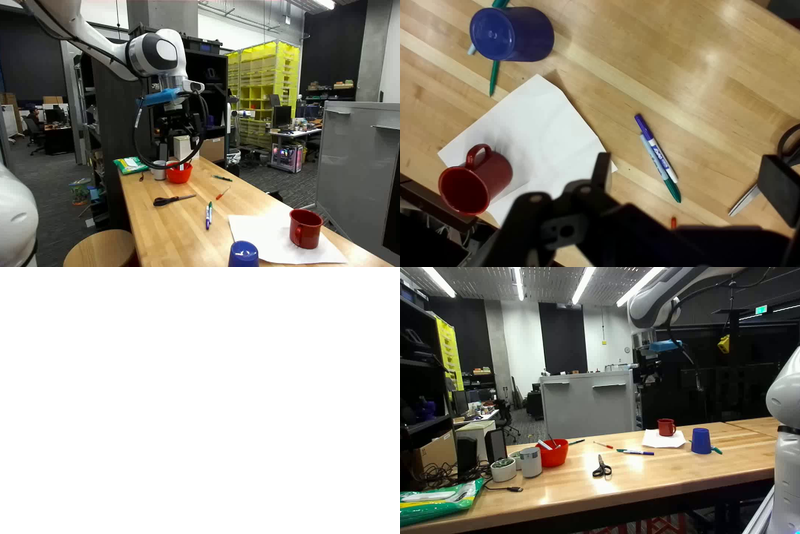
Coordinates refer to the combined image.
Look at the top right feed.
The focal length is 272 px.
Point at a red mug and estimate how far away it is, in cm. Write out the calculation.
Position in the image: (495, 170)
Endpoints: (459, 165), (494, 197)
Size in the image = √((494 − 459)² + (197 − 165)²) = 47 px
Real size ≈ 7.4 cm
Distance = focal length × real size ÷ size in the image = 272 × 7.4 ÷ 47 = 42.8 cm
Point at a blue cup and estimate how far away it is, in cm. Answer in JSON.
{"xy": [529, 34], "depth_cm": 36.1}
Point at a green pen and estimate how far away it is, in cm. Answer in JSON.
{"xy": [493, 78], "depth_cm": 45.2}
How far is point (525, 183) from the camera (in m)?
0.519
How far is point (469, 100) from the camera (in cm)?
48.1
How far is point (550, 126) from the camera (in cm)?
47.2
